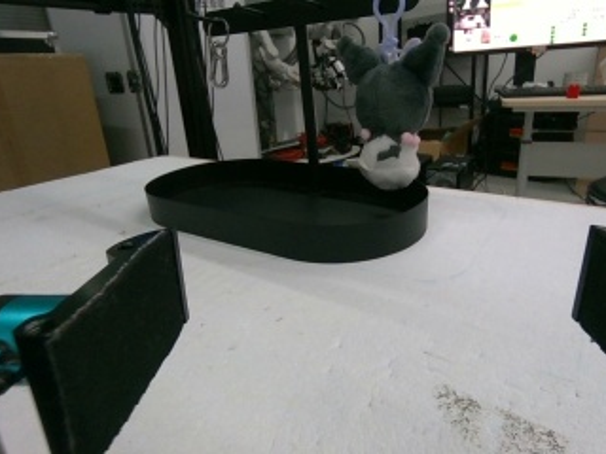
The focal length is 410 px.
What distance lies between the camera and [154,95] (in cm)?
181.3

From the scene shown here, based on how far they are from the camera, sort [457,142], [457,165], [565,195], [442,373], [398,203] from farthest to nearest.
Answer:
[457,142], [565,195], [457,165], [398,203], [442,373]

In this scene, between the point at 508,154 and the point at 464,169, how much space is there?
106.5cm

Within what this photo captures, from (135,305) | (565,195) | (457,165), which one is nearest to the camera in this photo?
(135,305)

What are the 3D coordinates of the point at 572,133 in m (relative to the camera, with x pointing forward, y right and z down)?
(2.093, 1.452, -0.505)

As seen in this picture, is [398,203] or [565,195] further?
[565,195]

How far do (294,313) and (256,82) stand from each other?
2.848m

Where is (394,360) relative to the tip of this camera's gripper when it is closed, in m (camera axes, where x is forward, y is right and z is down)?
(0.083, 0.027, 0.056)

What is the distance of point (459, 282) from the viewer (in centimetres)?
25.4

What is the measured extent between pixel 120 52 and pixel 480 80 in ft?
7.491

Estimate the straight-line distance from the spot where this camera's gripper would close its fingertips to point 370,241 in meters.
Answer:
0.181

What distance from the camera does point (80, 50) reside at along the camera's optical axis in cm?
225.9

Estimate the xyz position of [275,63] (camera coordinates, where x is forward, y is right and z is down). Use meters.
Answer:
(2.763, -0.178, -1.095)

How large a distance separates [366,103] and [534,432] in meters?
0.281

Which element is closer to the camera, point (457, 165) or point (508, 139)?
point (457, 165)

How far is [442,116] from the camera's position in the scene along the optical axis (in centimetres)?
287.5

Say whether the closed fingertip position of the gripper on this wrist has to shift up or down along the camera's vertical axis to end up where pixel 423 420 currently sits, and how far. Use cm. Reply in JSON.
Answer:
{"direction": "down", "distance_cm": 6.9}

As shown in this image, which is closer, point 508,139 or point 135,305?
point 135,305

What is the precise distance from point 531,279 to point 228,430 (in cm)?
20.0

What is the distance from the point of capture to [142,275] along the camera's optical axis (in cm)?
8.0

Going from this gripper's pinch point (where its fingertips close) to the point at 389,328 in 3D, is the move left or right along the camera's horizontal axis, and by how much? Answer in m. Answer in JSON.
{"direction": "right", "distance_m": 0.029}

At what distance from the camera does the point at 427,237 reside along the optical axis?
1.071 ft

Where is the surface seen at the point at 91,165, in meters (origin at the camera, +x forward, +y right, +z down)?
(2.101, -1.035, -0.303)

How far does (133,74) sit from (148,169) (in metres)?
1.762

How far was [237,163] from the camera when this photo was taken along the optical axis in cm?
50.4

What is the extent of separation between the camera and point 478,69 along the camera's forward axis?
278.8 cm

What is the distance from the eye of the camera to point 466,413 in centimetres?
16.0
